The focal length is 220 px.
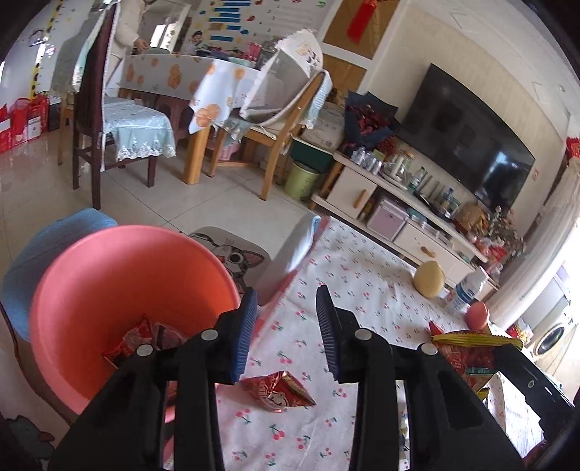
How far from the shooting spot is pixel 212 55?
0.949 meters

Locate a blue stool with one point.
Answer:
[44,250]

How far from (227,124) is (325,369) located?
1.351 m

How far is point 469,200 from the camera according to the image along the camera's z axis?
53.28 inches

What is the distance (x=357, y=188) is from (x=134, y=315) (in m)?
1.391

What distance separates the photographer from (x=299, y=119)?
3.864 ft

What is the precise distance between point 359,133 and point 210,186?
3.362 ft

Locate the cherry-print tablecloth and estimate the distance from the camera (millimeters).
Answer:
(363, 275), 408 millimeters

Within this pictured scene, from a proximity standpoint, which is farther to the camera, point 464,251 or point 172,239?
point 464,251

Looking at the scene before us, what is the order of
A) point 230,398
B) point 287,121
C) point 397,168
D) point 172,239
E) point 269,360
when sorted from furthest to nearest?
point 397,168 → point 287,121 → point 172,239 → point 269,360 → point 230,398

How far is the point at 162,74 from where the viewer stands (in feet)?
3.076

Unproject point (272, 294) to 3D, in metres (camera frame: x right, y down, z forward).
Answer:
(-0.022, 0.089, 0.335)

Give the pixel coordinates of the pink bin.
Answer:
(91, 275)

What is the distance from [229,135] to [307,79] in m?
0.635

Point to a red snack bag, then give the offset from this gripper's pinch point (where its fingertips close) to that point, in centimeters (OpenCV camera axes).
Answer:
(145, 337), offset (-23.2, 13.1, 15.4)

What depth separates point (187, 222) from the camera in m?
1.027

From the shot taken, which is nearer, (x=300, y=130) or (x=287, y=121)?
(x=287, y=121)

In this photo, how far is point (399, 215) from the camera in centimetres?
133.7

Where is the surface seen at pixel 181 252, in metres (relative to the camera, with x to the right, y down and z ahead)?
(-0.126, 0.019, 0.245)

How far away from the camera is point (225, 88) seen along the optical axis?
95.7cm

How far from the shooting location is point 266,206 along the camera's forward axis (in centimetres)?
141.6
